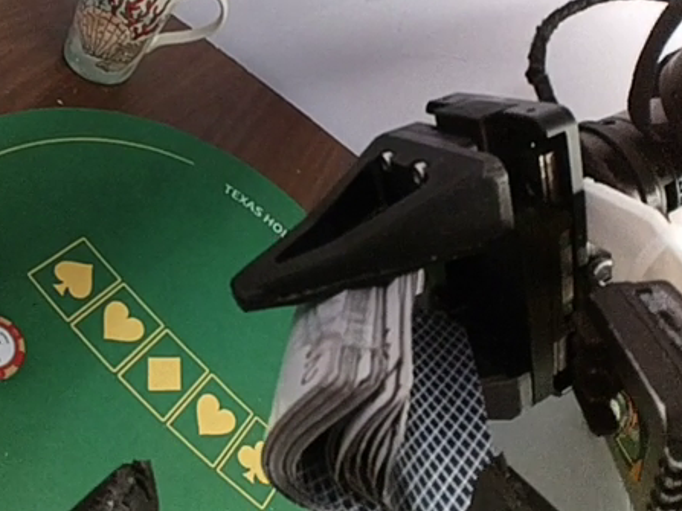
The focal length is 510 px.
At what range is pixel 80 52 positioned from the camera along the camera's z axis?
1.305 ft

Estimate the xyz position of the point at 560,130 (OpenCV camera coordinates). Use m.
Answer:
(0.060, -0.033, 0.129)

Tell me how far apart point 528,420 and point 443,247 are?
54.2 centimetres

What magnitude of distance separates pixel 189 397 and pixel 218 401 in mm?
23

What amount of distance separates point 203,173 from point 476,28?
1.236 feet

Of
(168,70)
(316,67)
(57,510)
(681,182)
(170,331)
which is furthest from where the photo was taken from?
(316,67)

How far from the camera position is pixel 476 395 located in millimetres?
138

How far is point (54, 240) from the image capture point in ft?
1.052

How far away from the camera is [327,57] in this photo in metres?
0.632

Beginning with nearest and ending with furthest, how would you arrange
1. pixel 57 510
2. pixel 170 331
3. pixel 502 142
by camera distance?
1. pixel 502 142
2. pixel 57 510
3. pixel 170 331

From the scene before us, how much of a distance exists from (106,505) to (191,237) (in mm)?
350

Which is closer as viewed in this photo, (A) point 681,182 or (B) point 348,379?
(B) point 348,379

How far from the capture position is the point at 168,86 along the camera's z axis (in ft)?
1.606

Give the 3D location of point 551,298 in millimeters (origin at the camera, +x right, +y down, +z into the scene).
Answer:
(63, 13, 146)

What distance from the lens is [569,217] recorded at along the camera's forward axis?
139 millimetres

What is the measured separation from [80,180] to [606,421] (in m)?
0.379

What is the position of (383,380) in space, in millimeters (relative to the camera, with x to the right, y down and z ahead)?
(9, 25, 101)

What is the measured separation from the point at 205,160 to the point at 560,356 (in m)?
0.385

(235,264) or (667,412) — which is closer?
(667,412)

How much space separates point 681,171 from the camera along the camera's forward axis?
163 mm

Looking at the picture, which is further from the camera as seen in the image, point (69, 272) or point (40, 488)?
point (69, 272)

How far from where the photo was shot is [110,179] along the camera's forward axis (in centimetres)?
38.2

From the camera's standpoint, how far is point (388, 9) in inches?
22.84
